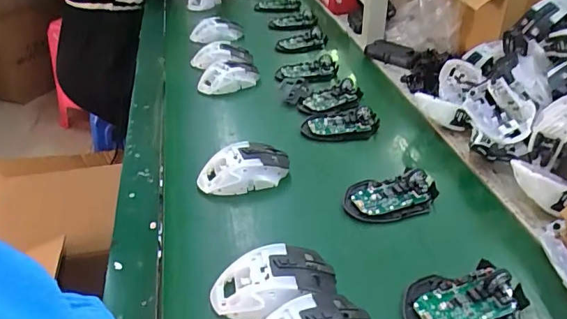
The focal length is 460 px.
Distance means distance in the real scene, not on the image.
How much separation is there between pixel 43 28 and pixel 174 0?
84.6 centimetres

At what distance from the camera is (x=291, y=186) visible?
1.869ft

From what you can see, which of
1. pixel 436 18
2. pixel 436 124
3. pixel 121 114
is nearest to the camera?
pixel 436 124

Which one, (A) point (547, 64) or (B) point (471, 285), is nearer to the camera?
(B) point (471, 285)

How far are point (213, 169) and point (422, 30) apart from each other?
1.652 feet

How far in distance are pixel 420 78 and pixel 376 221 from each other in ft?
1.20

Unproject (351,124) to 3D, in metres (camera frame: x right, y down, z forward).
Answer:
(0.100, -0.051, 0.676)

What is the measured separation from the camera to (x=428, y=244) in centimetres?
57.1

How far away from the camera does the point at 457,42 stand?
2.817 feet

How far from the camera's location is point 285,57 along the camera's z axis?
84.1 cm

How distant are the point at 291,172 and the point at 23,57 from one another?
72.65 inches

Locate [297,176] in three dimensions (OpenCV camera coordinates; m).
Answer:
(0.017, 0.022, 0.578)

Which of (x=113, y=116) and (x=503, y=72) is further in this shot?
(x=113, y=116)

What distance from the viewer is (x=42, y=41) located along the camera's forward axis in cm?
185.5

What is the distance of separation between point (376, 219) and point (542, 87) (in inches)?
12.20

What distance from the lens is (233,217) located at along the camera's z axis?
1.732ft

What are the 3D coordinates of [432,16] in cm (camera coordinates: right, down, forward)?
(26.4, -25.4, 81.6)

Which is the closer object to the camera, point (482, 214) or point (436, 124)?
point (482, 214)

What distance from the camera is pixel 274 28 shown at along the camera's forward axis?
976mm

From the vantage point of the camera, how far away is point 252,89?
2.548 feet

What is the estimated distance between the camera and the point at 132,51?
1.08 metres

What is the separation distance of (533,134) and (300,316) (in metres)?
0.38

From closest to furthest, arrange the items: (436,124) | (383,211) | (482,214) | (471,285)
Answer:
(471,285)
(383,211)
(482,214)
(436,124)
